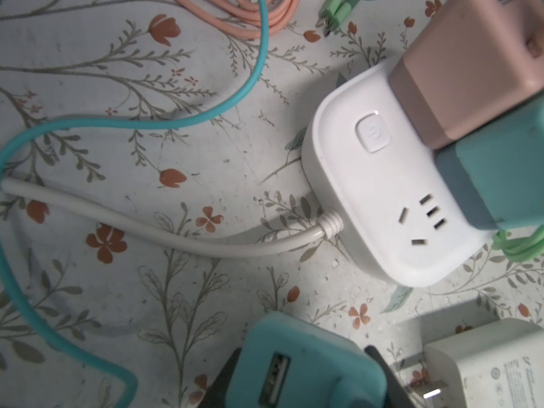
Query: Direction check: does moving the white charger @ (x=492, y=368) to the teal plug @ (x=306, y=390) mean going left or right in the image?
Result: left
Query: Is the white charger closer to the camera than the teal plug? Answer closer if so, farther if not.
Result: farther
